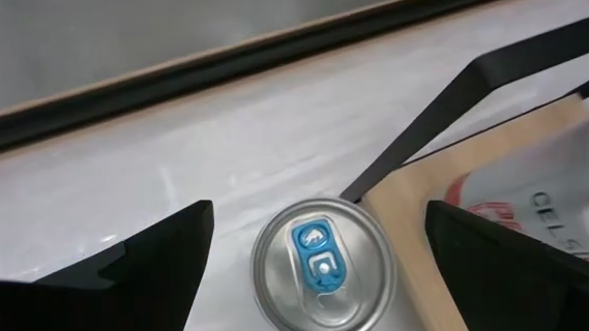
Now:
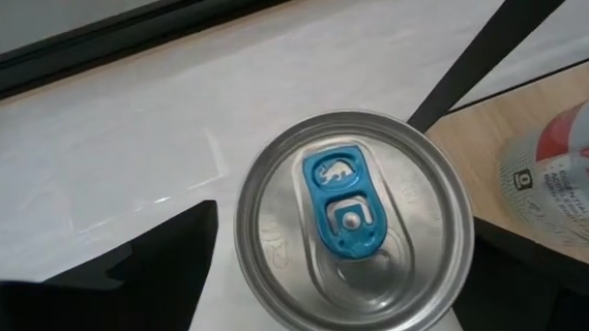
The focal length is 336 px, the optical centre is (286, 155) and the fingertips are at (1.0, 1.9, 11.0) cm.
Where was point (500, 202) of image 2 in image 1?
[423, 239]
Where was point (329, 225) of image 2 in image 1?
[310, 271]
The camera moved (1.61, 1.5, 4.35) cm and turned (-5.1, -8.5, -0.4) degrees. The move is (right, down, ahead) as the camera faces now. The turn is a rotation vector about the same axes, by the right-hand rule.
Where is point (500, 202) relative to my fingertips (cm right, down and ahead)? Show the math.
Match in image 1: (423, 239)
Lens distortion: small
Corrected for the turn = (423, 239) rotated by (5.1, 8.5, 0.4) degrees = (481, 214)
Shift in x = 481 − 500 = -19 px
Pixels from centre = 481 − 286 = 195 px
Depth = (focal length × move right − pixels from centre × move ahead) ÷ shift = (336 × 1.61 − 195 × 4.35) ÷ (-19) = (540.96 − 848.25) ÷ (-19) = -307.29 ÷ (-19) = 16.2 cm
Right of the camera = (x − centre x) × depth ÷ focal length = (500 − 286) × 16.2 ÷ 336 = 10.3 cm
Down from the camera = (y − centre y) × depth ÷ focal length = (202 − 155) × 16.2 ÷ 336 = 2.3 cm
Offset = (right, down, depth) − fingertips = (10.3, 2.3, 16.2) − (1.0, 1.9, 11.0) = (9.3, 0.4, 5.2) cm
Would the fingertips close on that exact spot? no
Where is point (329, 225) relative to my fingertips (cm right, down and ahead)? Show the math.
Match in image 1: (310, 271)
Lens distortion: small
Corrected for the turn = (310, 271) rotated by (5.1, 8.5, 0.4) degrees = (359, 241)
Shift in x = 359 − 329 = 30 px
Pixels from centre = 359 − 286 = 73 px
Depth = (focal length × move right − pixels from centre × move ahead) ÷ shift = (336 × 1.61 − 73 × 4.35) ÷ 30 = (540.96 − 317.55) ÷ 30 = 223.41 ÷ 30 = 7.4 cm
Right of the camera = (x − centre x) × depth ÷ focal length = (329 − 286) × 7.4 ÷ 336 = 0.9 cm
Down from the camera = (y − centre y) × depth ÷ focal length = (225 − 155) × 7.4 ÷ 336 = 1.5 cm
Offset = (right, down, depth) − fingertips = (0.9, 1.5, 7.4) − (1.0, 1.9, 11.0) = (-0.1, -0.4, -3.6) cm
Would the fingertips close on that exact spot? maybe
